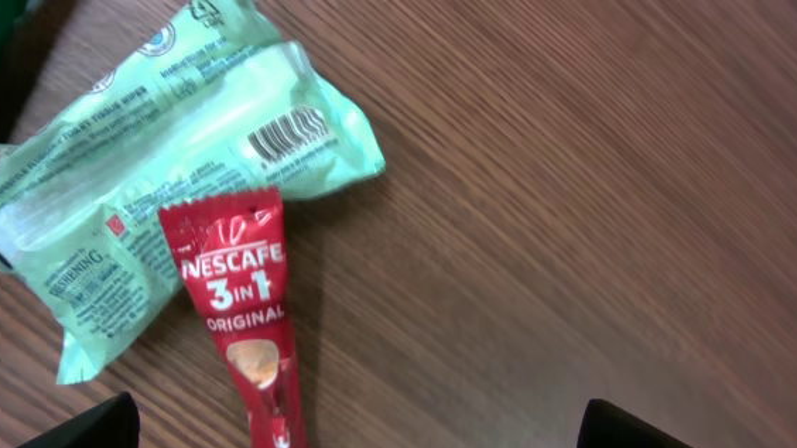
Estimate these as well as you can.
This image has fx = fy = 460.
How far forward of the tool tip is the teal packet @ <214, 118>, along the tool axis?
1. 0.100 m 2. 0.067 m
2. 0.067 m
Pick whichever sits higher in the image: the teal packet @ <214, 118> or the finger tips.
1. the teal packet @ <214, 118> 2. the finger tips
1. the teal packet @ <214, 118>
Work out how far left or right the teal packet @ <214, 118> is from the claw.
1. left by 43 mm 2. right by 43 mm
1. left by 43 mm
